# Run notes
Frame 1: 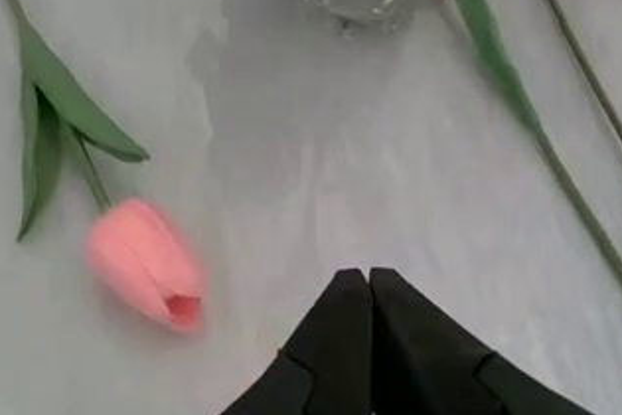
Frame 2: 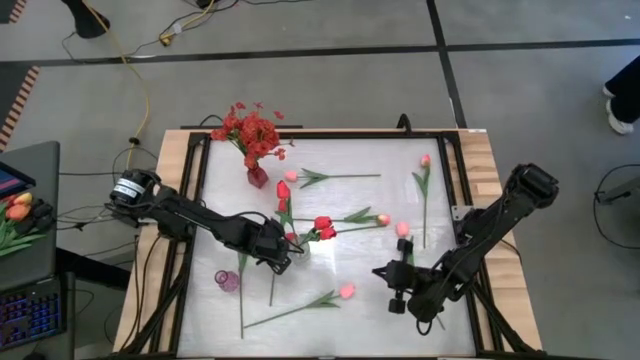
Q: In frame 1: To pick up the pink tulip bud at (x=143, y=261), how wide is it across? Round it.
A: Approximately 1 inch.
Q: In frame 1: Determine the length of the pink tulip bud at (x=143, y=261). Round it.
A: Approximately 2 inches.
